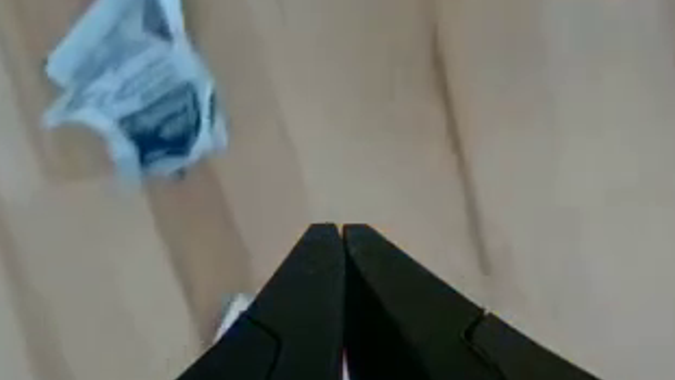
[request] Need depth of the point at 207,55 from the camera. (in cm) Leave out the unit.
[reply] 17.3
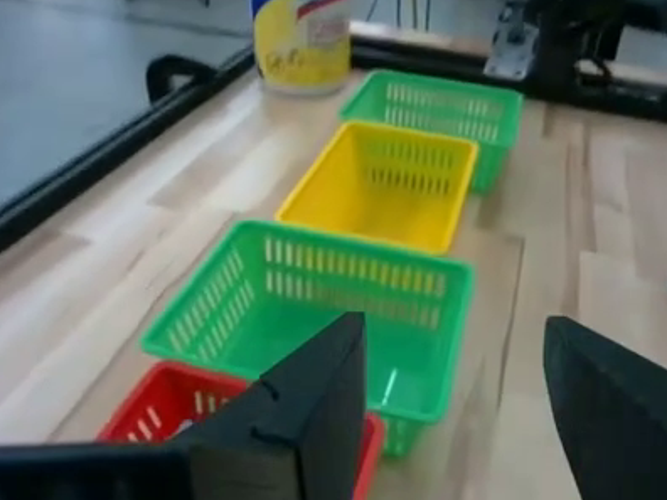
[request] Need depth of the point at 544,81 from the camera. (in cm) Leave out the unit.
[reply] 62.1
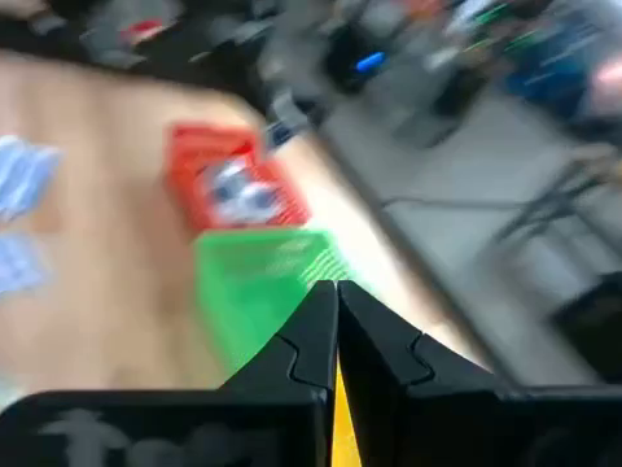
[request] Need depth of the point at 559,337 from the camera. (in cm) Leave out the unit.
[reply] 252.0
